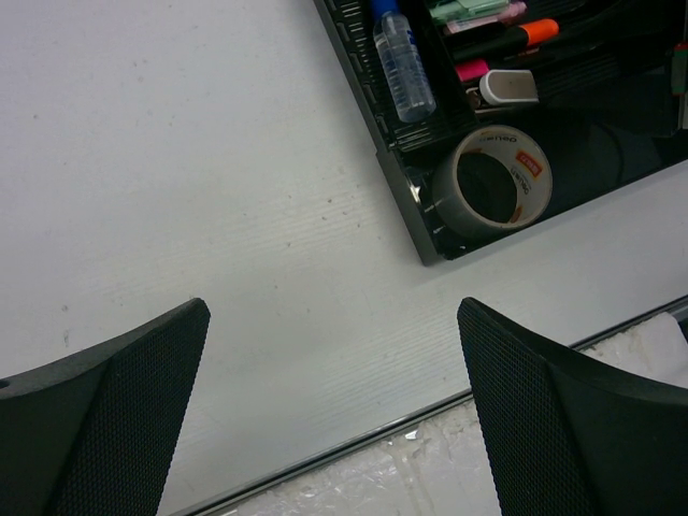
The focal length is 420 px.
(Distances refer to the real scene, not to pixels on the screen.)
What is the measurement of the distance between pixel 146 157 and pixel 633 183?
1.441 ft

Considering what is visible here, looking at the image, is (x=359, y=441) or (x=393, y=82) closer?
(x=359, y=441)

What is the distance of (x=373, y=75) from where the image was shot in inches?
14.41

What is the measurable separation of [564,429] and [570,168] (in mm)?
368

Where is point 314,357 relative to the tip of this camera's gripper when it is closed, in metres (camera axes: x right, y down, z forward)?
(-0.021, 0.052, 0.185)

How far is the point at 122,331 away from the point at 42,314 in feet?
0.191

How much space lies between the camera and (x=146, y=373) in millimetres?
108

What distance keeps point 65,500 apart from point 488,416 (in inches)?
4.02

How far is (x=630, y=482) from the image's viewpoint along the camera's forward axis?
6.1 centimetres

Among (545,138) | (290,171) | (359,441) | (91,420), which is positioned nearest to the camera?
(91,420)

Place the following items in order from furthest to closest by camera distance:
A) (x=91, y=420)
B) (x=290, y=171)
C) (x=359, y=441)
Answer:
1. (x=290, y=171)
2. (x=359, y=441)
3. (x=91, y=420)

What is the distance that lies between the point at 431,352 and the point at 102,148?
1.023ft

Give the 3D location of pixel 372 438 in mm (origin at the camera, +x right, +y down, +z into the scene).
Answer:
(17, 139, 329)

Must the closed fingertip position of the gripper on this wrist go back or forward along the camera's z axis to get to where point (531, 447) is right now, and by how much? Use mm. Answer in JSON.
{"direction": "back", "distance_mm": 58}

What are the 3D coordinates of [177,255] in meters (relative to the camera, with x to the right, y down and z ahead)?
(-0.136, -0.005, 0.328)

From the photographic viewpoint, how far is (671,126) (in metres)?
0.274

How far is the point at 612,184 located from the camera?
389 millimetres

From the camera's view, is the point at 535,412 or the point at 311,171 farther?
the point at 311,171

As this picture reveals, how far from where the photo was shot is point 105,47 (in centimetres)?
34.1

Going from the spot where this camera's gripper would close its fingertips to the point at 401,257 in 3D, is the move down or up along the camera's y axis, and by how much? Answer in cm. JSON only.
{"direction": "up", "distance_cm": 2.8}

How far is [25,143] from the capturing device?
1.058 ft

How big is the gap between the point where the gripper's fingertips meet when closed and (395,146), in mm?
201

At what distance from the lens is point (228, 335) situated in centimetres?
32.5

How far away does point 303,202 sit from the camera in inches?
13.70

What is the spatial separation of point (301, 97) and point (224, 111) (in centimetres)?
6.6

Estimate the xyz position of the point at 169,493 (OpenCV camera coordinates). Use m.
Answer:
(-0.133, 0.171, 0.305)

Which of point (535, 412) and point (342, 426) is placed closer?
point (535, 412)
